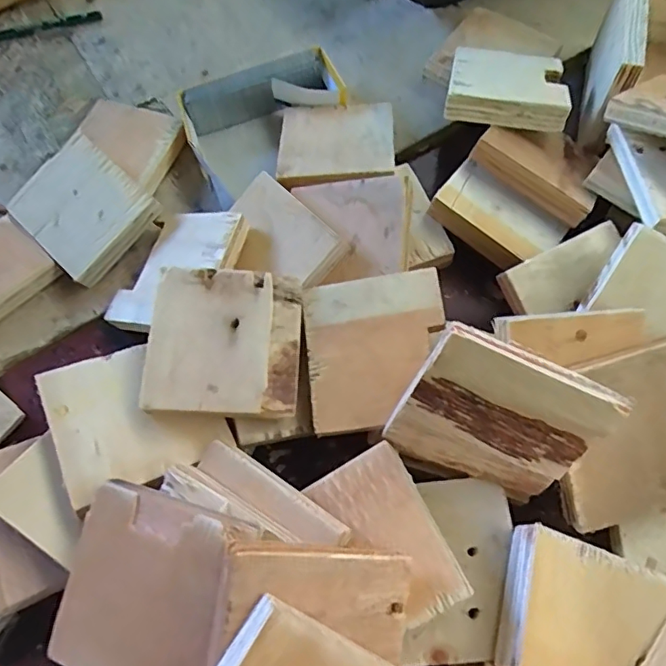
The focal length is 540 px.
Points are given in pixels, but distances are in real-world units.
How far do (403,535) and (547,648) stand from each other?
81mm

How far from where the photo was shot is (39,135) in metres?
0.461

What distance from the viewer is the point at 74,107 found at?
483 mm

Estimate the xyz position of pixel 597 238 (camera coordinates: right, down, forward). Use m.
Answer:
(0.175, -0.063, 0.359)

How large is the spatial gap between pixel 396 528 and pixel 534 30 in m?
0.443

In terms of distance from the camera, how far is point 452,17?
510mm

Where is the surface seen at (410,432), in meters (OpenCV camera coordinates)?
(0.043, 0.054, 0.296)

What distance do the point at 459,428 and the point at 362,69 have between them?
1.154 feet

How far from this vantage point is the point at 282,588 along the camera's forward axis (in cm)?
22.8

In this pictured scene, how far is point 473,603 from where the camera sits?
0.925 ft

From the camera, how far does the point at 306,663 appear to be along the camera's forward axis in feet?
0.696

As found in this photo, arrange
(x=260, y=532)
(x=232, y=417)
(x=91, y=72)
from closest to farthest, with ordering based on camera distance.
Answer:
(x=260, y=532)
(x=232, y=417)
(x=91, y=72)

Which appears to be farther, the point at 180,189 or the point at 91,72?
the point at 91,72

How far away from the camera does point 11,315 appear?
0.391 metres

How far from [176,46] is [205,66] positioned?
0.111 feet

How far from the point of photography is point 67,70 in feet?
1.628

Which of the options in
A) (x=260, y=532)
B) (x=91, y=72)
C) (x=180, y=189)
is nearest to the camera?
(x=260, y=532)

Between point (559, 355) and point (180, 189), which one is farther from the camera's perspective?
point (180, 189)

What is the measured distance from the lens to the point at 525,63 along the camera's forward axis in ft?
1.362

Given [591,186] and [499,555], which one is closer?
[499,555]

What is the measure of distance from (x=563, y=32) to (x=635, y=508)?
16.83 inches

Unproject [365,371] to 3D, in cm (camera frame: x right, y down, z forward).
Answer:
(1.9, 2.3, 32.0)

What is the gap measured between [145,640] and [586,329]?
10.73 inches
